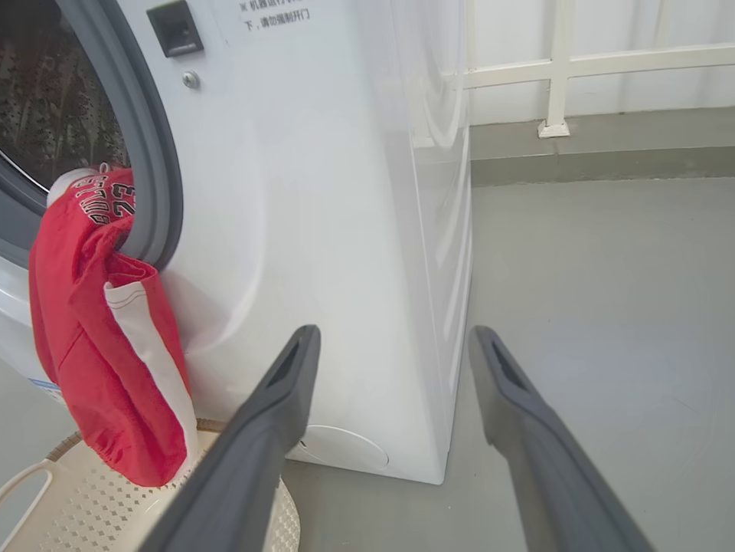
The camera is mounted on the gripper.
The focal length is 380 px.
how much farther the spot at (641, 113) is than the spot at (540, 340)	349 mm
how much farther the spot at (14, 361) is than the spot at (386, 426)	153 mm
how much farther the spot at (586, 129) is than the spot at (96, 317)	591 mm
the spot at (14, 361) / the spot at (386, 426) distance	493 mm
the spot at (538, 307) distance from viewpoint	584 mm
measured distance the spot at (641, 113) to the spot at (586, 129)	163 mm
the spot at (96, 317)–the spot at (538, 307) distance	562 mm
